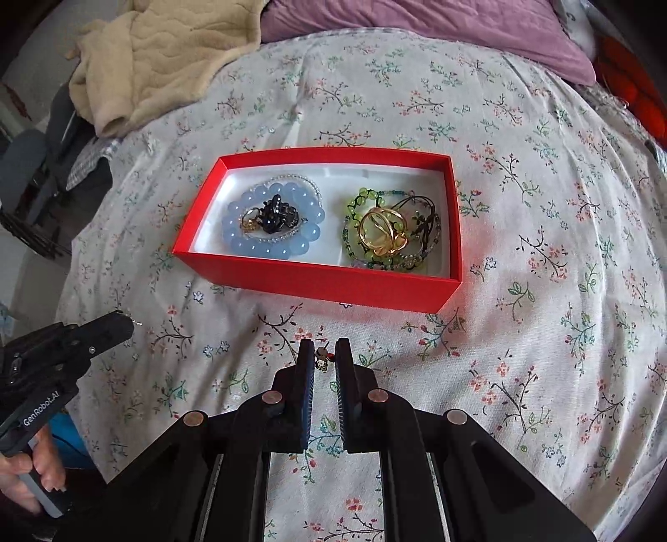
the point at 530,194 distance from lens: 17.0 centimeters
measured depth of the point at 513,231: 16.4 centimeters
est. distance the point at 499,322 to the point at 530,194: 13.3 centimeters
